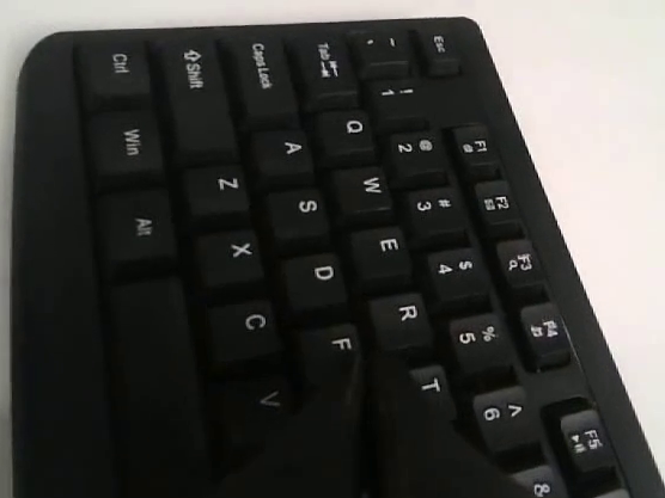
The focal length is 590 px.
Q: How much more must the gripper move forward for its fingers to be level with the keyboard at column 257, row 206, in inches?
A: approximately 1.9 inches
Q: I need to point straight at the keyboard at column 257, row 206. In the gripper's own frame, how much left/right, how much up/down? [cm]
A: 2.8 centimetres to the left, 3.4 centimetres up
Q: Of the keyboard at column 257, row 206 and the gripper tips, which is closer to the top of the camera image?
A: the keyboard at column 257, row 206
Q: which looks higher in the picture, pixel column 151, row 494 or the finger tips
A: the finger tips
